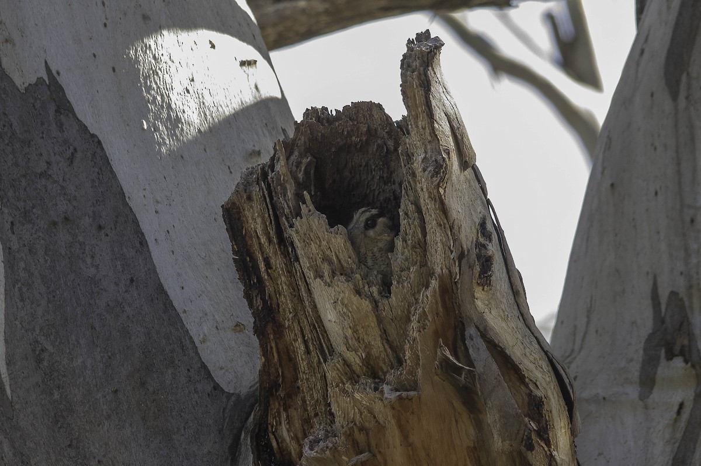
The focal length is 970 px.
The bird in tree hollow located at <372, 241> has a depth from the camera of 116 cm.
